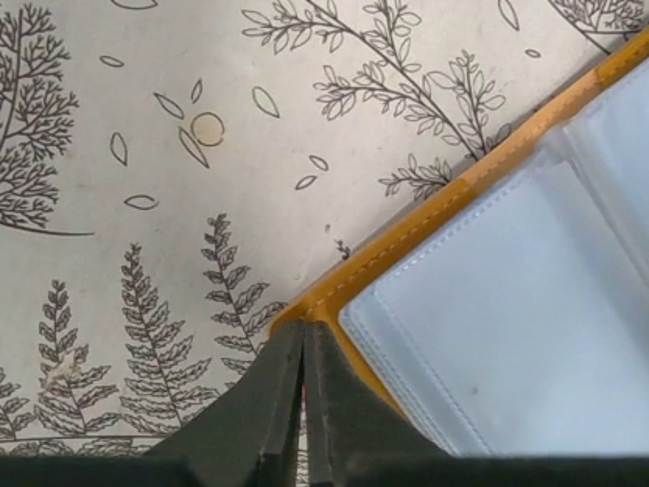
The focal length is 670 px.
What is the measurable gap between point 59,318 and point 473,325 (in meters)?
0.093

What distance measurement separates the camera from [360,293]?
0.504ft

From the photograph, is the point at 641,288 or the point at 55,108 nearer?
the point at 55,108

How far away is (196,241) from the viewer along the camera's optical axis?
14.8 centimetres

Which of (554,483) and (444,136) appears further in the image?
(444,136)

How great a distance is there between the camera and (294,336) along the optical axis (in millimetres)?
132

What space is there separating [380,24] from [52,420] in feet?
0.377

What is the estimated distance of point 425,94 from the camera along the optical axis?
0.515 ft

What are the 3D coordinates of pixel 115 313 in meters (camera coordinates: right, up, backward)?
(-0.046, -0.015, -0.146)

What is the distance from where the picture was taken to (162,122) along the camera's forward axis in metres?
0.145

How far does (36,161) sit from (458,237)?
0.094 meters

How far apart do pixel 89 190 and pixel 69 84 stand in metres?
0.022

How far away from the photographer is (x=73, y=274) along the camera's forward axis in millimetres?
143

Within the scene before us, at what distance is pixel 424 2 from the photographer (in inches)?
6.11

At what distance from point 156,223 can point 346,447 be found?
0.270 ft

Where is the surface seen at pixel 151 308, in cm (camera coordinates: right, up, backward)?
(-3.8, -1.4, -14.7)

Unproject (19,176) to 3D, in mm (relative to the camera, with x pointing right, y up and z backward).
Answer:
(-64, 14, -139)

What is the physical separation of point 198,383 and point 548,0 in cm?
12.3

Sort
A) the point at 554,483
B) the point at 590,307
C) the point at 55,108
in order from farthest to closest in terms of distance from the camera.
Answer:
the point at 590,307, the point at 55,108, the point at 554,483

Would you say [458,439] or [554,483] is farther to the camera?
[458,439]

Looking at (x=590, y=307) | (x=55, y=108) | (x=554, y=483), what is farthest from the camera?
(x=590, y=307)

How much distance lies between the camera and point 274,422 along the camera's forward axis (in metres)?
0.088

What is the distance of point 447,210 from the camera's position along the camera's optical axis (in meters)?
0.158
